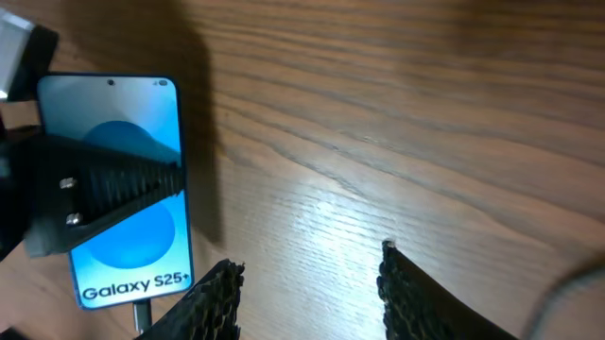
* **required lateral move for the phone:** left
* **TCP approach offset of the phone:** 105 mm
